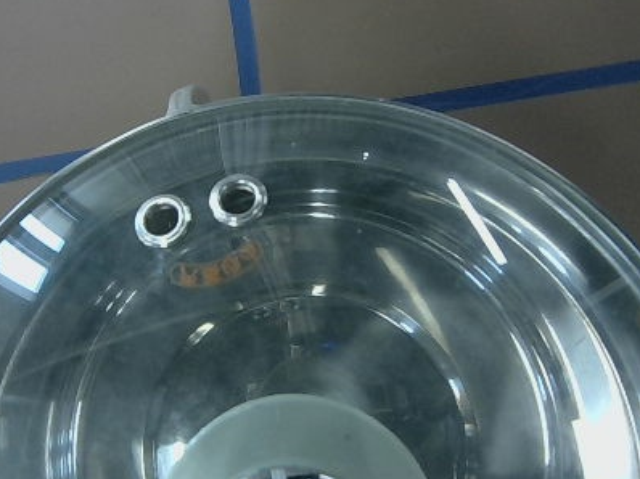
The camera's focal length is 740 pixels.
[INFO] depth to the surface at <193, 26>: 35.5 cm
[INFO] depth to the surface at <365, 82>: 35.1 cm
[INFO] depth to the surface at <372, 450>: 16.8 cm
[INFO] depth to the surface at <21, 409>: 22.5 cm
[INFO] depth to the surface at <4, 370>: 22.1 cm
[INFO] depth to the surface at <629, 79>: 34.8 cm
